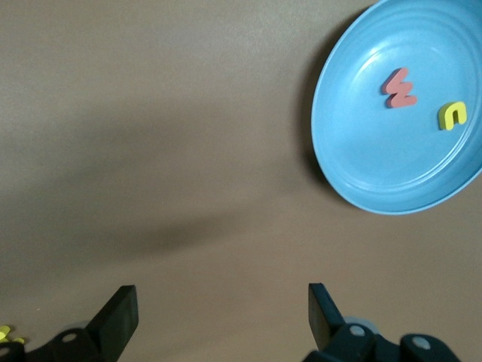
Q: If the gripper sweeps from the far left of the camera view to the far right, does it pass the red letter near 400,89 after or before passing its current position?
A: after
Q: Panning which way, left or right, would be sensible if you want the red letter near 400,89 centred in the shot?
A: right
